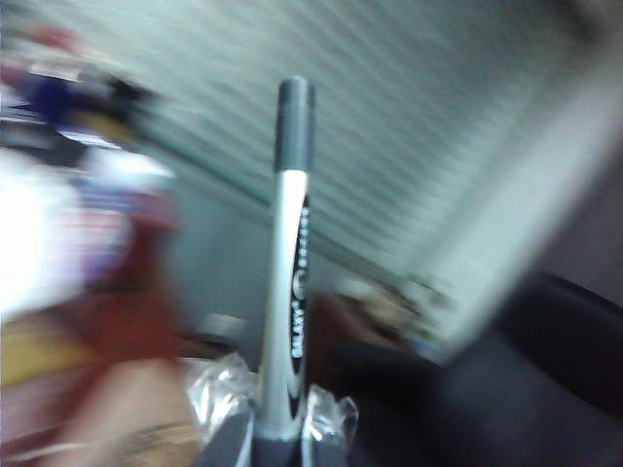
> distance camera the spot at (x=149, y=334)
Approx. 0.49 m
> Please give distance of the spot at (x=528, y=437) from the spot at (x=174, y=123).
Approx. 1.32 m
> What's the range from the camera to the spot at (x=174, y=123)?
Approx. 1.30 m
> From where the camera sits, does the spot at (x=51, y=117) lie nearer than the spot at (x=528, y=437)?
Yes
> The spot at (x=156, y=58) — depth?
Approx. 1.21 m
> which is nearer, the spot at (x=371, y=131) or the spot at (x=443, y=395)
The spot at (x=443, y=395)
